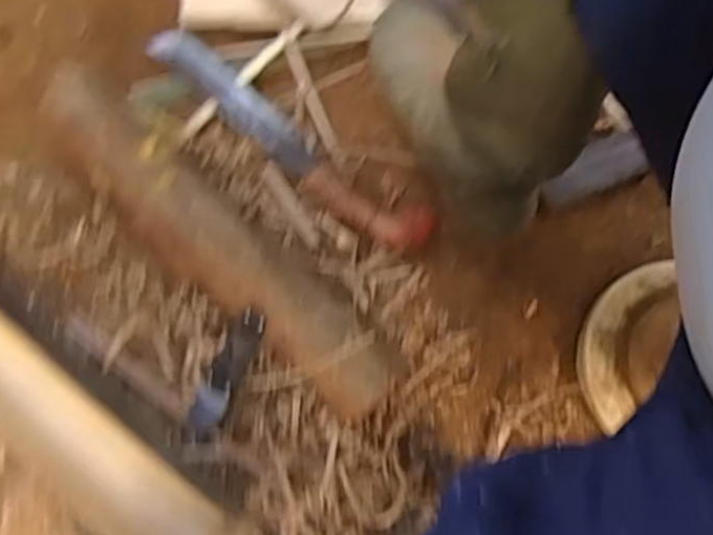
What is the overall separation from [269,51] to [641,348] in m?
0.48

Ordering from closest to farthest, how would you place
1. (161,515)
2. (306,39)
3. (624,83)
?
(624,83) → (161,515) → (306,39)

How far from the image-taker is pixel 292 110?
2.475 ft

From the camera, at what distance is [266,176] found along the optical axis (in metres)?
0.72

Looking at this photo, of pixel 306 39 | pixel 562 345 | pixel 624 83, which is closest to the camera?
pixel 624 83

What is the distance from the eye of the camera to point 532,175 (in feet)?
1.95

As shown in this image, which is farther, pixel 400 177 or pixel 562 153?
pixel 400 177

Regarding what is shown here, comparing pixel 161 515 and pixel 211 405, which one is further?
pixel 211 405

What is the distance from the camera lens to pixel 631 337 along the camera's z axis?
657 millimetres

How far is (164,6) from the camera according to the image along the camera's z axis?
2.756 feet

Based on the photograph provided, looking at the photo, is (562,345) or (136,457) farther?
(562,345)

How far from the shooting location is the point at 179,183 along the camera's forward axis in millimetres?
650

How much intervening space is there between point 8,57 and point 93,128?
189 millimetres

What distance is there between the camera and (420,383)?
674mm

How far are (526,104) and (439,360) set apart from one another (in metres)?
0.26

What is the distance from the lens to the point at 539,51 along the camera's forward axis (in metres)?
0.48

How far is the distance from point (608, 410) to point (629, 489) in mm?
392

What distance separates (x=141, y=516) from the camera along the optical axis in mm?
559

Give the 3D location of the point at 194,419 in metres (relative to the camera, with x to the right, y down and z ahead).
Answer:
(-0.143, 0.133, 0.629)

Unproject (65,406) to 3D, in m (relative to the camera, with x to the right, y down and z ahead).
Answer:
(-0.236, 0.113, 0.578)

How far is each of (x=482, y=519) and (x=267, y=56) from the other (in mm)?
616

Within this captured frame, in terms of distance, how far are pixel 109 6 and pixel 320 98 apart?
0.883 ft

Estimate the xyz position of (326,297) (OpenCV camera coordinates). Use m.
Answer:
(-0.027, 0.027, 0.637)
